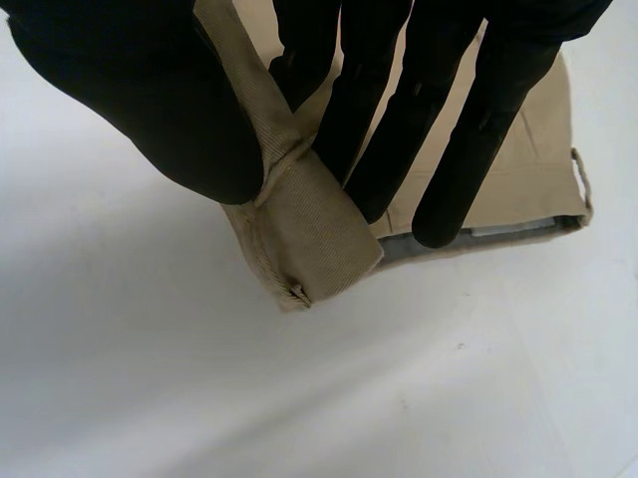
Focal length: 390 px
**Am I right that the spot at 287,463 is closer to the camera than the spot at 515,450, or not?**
yep

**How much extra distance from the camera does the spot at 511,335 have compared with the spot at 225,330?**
about 6.7 centimetres

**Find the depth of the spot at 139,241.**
about 20.0 centimetres

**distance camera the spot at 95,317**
about 18.6 centimetres

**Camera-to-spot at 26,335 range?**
about 17.6 centimetres

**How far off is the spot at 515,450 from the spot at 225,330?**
about 20.7 centimetres

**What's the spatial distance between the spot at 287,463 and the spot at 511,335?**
about 17.4 centimetres

